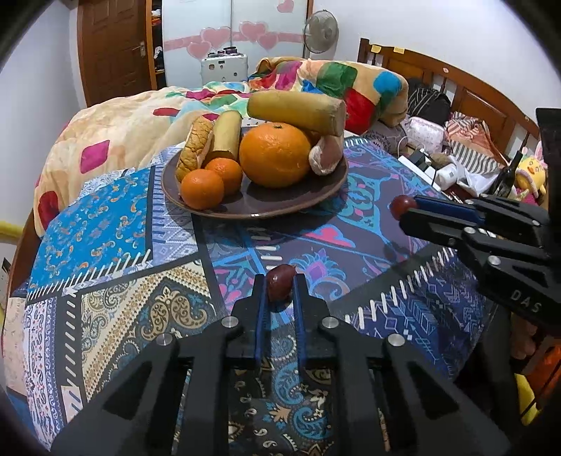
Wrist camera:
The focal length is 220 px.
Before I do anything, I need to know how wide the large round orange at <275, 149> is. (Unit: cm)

5.9 cm.

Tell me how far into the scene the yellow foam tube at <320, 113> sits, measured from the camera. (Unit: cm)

15.6 cm.

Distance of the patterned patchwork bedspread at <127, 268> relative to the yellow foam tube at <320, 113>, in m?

0.200 m.

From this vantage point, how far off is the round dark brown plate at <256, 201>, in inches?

7.1 in.

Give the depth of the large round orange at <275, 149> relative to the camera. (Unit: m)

0.161 m.

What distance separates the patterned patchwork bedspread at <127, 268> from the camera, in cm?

13.8 cm.

